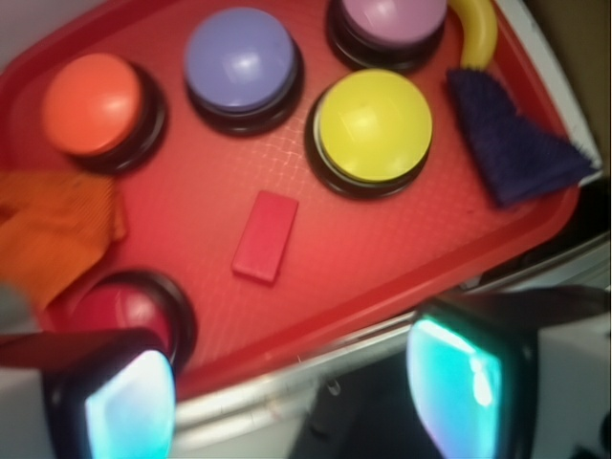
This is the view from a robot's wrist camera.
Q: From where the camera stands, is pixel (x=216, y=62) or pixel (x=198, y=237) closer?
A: pixel (x=216, y=62)
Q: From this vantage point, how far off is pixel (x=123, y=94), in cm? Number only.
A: 20.0
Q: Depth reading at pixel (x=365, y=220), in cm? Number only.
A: 22.2
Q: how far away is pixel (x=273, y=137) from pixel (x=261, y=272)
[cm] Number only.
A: 9.7
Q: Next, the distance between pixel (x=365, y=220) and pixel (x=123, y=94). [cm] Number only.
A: 18.3
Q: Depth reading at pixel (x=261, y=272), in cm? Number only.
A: 20.6
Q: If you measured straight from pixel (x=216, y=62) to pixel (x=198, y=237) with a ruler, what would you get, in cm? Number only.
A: 11.7
